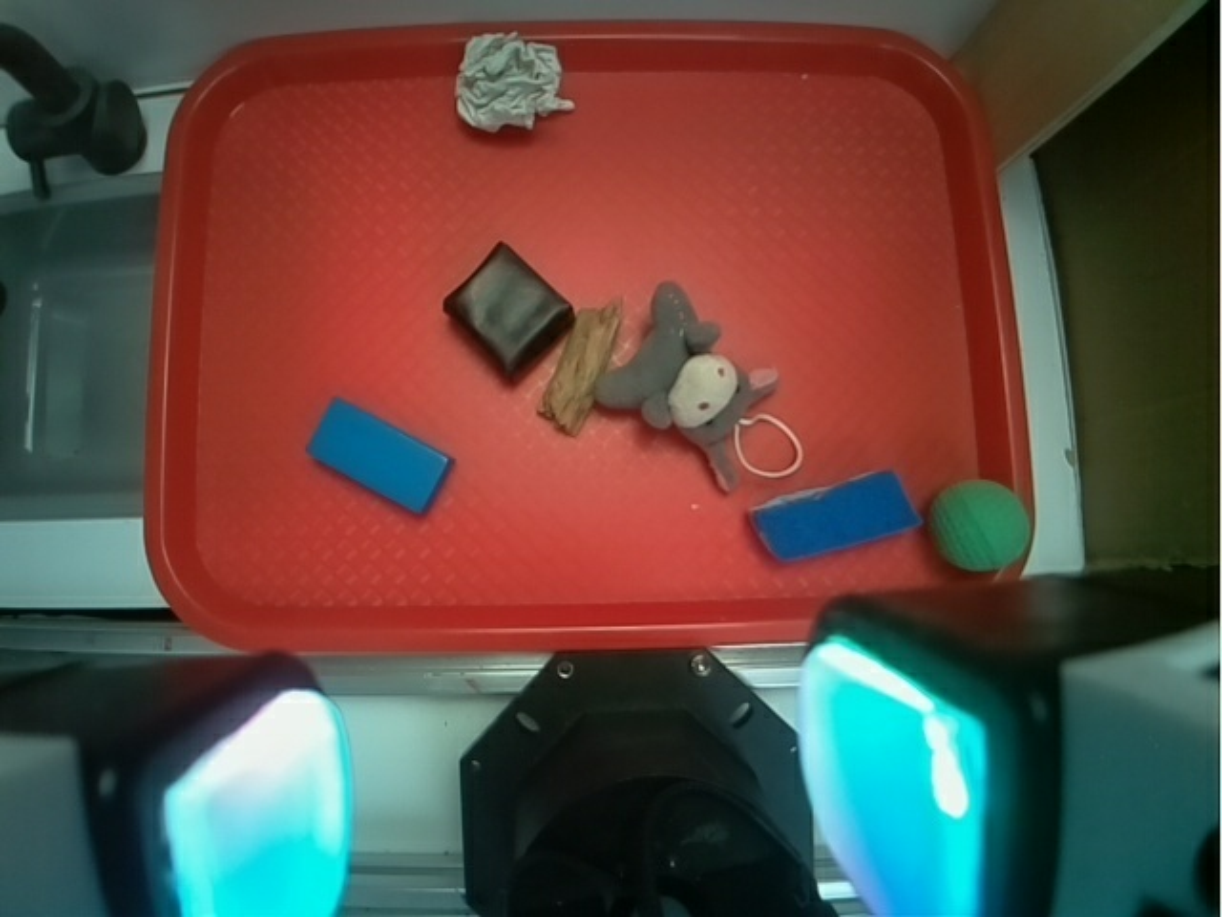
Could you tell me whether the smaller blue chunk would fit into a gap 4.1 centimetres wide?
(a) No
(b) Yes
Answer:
b
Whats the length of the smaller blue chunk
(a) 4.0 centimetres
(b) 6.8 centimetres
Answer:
b
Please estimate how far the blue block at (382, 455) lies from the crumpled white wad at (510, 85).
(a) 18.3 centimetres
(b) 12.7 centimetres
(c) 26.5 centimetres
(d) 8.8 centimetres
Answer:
a
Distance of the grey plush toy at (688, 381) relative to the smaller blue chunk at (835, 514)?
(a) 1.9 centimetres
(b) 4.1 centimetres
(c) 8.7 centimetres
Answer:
c
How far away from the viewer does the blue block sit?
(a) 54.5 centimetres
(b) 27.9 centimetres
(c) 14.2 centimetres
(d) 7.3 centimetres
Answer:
b
